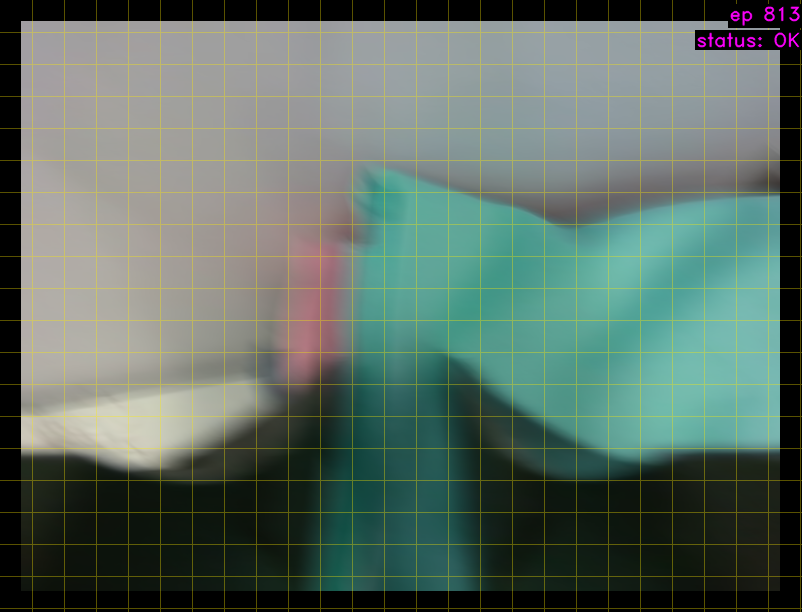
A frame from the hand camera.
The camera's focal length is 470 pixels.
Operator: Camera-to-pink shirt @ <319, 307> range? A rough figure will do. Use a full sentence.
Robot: The pink shirt @ <319, 307> appears at a camera distance of 16 centimetres.
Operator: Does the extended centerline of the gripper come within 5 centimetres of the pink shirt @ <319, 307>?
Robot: yes
